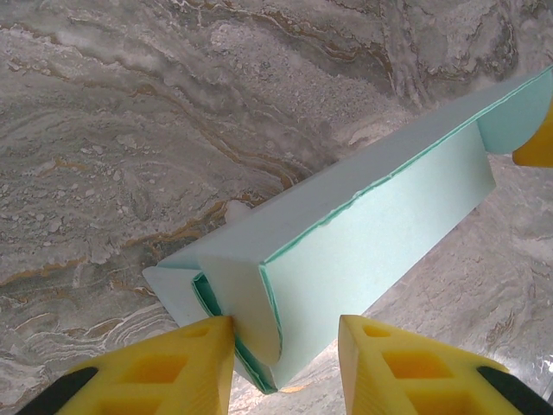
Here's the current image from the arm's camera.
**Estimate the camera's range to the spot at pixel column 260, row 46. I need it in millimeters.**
241

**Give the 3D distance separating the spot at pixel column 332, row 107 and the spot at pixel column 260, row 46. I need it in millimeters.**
70

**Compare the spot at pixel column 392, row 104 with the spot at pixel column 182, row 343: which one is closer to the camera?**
spot at pixel column 182, row 343

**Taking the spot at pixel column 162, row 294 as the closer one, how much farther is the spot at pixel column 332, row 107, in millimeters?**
103

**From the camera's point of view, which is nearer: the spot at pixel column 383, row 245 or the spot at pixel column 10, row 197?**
spot at pixel column 383, row 245

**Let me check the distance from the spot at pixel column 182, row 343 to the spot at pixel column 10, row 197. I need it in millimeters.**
141

